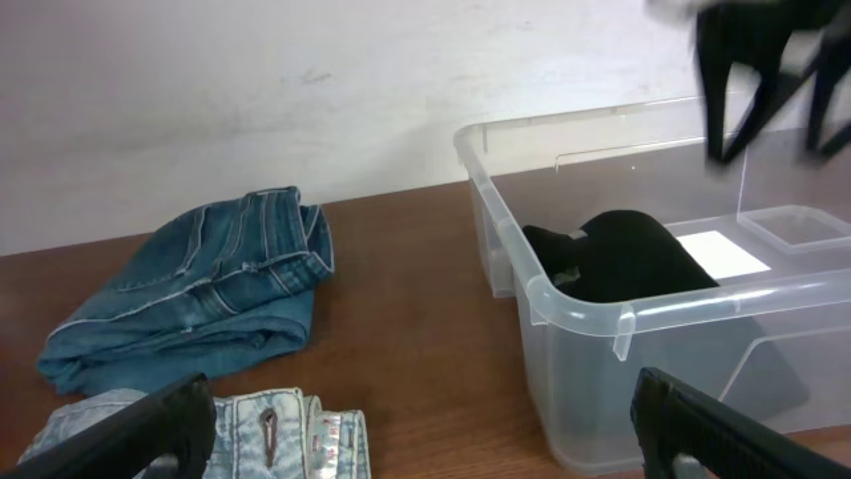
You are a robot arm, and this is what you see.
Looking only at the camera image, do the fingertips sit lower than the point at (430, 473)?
No.
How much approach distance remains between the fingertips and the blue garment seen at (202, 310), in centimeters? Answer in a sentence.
Only counting the approach direction, the blue garment seen at (202, 310) is forward of the fingertip plane by 21.1 cm.
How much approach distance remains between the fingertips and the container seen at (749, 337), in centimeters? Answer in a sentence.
Only counting the approach direction, the container seen at (749, 337) is forward of the fingertip plane by 7.9 cm.
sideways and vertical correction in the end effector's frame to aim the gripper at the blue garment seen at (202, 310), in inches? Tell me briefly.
You'd move 7.0 in left and 5.0 in down.
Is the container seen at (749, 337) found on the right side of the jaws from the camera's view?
yes
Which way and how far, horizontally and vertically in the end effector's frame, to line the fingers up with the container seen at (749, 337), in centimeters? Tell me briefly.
The gripper should go 14.2 cm right and 4.8 cm down.
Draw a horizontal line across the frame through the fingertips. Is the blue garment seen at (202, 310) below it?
No.
